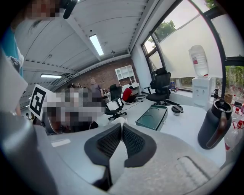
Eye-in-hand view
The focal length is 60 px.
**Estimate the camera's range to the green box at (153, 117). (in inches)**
13.6 in

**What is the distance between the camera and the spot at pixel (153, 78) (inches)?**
96.7 in

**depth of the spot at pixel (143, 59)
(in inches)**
90.9 in

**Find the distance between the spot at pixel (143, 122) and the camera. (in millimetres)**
332 mm

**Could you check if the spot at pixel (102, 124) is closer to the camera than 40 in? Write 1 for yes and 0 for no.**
0

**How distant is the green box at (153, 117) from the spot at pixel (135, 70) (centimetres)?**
353.4 cm

